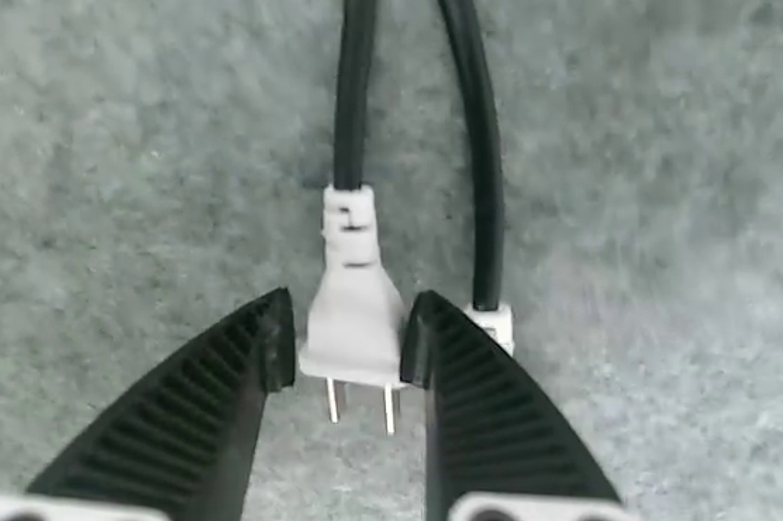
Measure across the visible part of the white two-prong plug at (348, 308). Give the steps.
Actual size ≈ 1.9 cm
Edges: (310, 307), (405, 310)
Size in the image = √((405 - 310)² + (310 - 307)²) = 95 px
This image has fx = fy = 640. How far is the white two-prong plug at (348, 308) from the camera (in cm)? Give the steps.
Distance from the camera = focal length · actual size / size in the image = 640 · 1.9 / 95 = 12.8 cm
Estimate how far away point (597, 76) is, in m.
0.121
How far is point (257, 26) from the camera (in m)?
0.115
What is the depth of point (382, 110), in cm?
12.3
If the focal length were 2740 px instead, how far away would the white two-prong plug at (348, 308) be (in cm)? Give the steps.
Distance from the camera = focal length · actual size / size in the image = 2740 · 1.9 / 95 = 54.8 cm
